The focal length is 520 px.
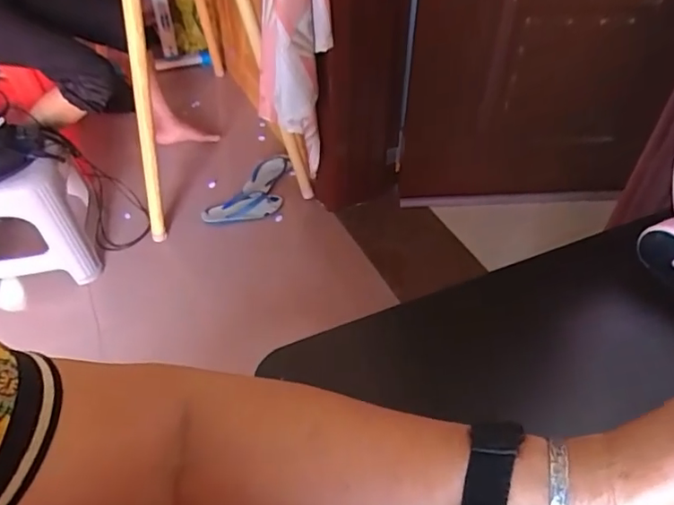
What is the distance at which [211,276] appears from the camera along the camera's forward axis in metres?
1.69

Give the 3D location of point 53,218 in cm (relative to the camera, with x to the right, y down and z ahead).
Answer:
(-65.9, -8.1, 127.5)

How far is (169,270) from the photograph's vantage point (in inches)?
65.93

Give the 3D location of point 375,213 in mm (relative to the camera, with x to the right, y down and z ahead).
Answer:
(121, -121, 1616)

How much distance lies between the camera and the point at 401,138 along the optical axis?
1605 mm

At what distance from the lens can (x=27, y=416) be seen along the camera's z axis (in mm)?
227

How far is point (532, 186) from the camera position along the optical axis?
1692mm

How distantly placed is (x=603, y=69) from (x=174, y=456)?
1503mm

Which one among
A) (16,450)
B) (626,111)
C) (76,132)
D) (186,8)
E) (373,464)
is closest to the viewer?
(16,450)

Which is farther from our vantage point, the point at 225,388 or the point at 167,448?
the point at 225,388

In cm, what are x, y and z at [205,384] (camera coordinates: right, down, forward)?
(-7.1, 7.2, 29.0)

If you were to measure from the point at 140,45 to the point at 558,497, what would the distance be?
132.4 centimetres

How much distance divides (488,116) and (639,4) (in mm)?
491

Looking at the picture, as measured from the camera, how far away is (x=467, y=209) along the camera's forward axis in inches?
68.76

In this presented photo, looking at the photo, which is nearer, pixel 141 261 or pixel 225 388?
pixel 225 388

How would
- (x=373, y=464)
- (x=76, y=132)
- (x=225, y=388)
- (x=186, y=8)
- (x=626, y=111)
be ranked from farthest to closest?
1. (x=186, y=8)
2. (x=76, y=132)
3. (x=626, y=111)
4. (x=225, y=388)
5. (x=373, y=464)

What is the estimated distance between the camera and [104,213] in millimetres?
1604

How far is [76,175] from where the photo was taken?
1552mm

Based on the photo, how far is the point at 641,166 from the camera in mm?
572

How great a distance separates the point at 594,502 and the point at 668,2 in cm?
139.2

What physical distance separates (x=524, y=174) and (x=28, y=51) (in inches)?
57.41

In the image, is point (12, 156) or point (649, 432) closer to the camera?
point (649, 432)

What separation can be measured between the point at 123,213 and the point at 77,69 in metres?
0.41
